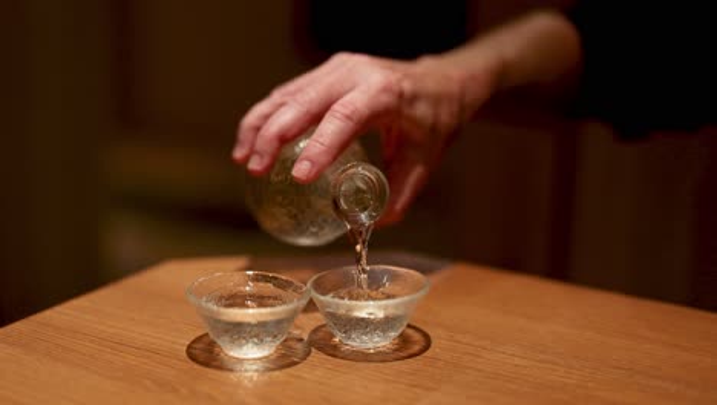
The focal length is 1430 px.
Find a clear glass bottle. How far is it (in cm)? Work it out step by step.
Location: (317, 197)
Opposite edges: (248, 206), (388, 187)
Apparent size = √((388 - 248)² + (206 - 187)²) = 141 px
Real size ≈ 9.0 cm
Depth = focal length × real size / apparent size = 1430 × 9.0 / 141 = 91.3 cm
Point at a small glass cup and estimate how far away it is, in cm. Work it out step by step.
Location: (247, 310)
Opposite edges: (195, 307), (299, 312)
Apparent size = √((299 - 195)² + (312 - 307)²) = 104 px
Real size ≈ 5.8 cm
Depth = focal length × real size / apparent size = 1430 × 5.8 / 104 = 79.8 cm
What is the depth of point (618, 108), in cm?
114.2
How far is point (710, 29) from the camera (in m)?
1.13
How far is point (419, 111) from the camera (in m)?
0.98
